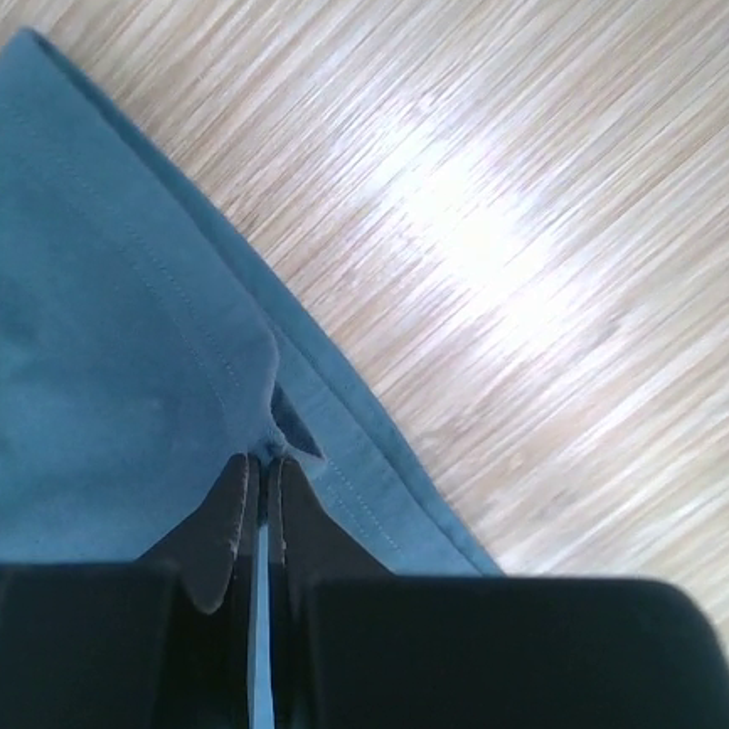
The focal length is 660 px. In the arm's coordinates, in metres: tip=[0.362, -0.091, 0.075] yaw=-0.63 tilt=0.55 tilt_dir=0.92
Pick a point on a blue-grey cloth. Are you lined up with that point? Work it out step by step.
Blue-grey cloth: at (29, 371)
Where the gripper would land: (265, 423)
Error right in the image ≈ -0.066 m
Error up in the image ≈ 0.011 m
Image right, in the arm's axes = (cos(yaw), sin(yaw)) = (cos(-0.63), sin(-0.63)) = (0.808, -0.589)
Image up, in the arm's axes = (-sin(yaw), cos(yaw)) = (0.589, 0.808)
Move = error right × image right + error up × image up = -0.066 × (0.808, -0.589) + 0.011 × (0.589, 0.808) = (-0.047, 0.048) m
Target = tip + move = (0.362, -0.091) + (-0.047, 0.048) = (0.315, -0.043) m
Distance to move = √((-0.047)² + 0.048²) = 0.067 m
Lined up (within 0.02 m)? 0.067 ≥ 0.02, so no
